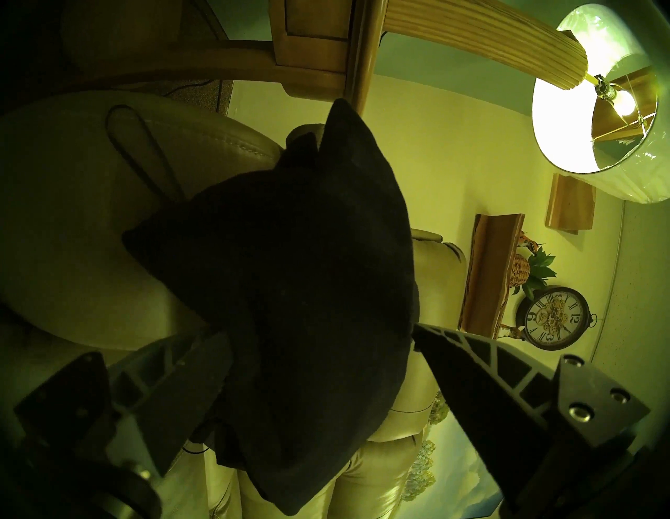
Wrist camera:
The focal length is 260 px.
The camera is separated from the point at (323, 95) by 36.7 cm.
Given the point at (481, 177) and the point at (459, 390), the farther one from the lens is the point at (481, 177).
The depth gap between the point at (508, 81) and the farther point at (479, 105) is 23.5 cm.
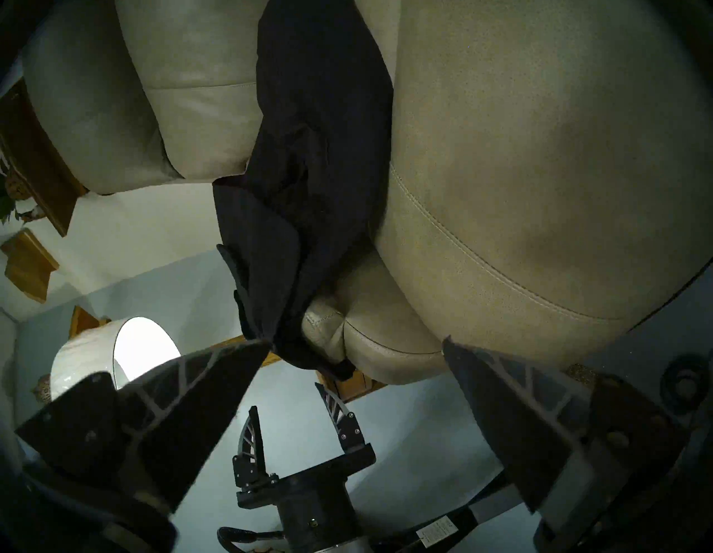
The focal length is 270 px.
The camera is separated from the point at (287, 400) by 108.7 cm.
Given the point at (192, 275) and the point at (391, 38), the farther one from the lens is the point at (192, 275).
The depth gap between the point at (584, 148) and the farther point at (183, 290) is 127.4 cm.
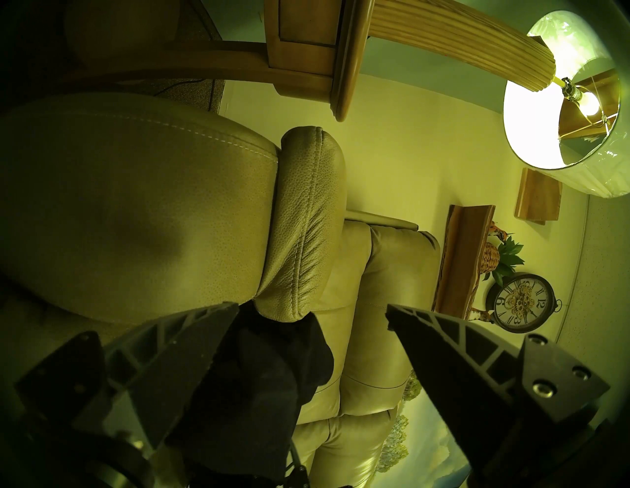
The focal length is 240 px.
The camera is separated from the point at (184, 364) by 7.7 cm.
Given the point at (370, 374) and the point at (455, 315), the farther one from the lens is the point at (455, 315).
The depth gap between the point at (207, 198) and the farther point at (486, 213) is 89.6 cm.
